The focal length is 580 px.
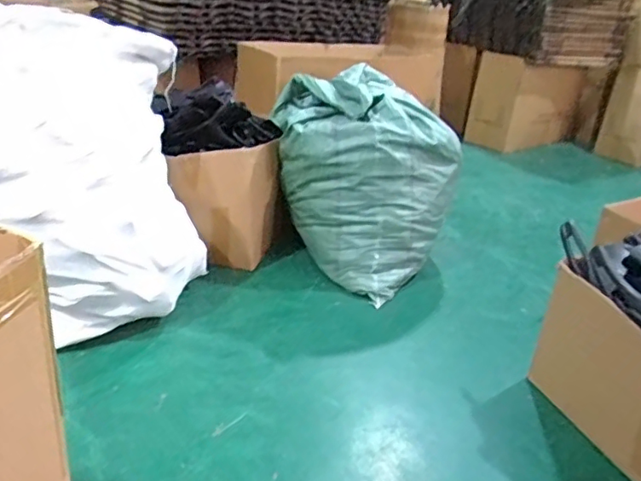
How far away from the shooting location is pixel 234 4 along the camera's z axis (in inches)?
80.80

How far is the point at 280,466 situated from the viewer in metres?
1.075

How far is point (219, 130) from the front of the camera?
170.2 cm

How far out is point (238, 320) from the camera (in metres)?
1.519

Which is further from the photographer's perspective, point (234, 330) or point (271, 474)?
point (234, 330)

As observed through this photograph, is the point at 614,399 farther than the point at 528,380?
No

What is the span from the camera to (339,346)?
1.479m

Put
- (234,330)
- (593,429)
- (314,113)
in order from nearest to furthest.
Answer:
(593,429), (234,330), (314,113)

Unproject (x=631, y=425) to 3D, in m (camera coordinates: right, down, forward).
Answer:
(0.576, 0.344, 1.071)

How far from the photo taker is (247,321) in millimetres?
1517

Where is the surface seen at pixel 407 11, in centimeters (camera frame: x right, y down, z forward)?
(39.6, -104.9, 264.7)

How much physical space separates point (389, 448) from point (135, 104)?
0.957 m

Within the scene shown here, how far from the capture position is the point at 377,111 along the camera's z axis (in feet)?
5.277

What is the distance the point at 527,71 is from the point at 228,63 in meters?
1.341

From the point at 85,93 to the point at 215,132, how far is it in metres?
0.526

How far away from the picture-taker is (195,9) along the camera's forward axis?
6.456 ft

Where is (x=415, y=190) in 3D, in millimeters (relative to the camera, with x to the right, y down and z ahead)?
(272, -143, 1655)

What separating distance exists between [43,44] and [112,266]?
47.8 centimetres

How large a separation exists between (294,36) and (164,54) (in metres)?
0.909

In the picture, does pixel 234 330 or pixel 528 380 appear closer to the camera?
pixel 528 380

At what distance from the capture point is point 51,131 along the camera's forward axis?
3.742 feet

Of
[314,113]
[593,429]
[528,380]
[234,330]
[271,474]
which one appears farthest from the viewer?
[314,113]

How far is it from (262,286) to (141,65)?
2.200 ft
